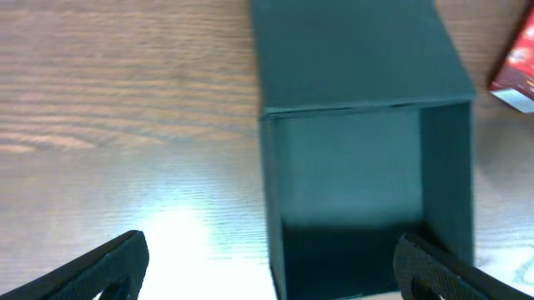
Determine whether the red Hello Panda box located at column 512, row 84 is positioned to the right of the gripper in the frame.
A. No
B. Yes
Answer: B.
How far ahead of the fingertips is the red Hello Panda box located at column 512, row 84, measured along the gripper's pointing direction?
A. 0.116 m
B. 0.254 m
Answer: B.
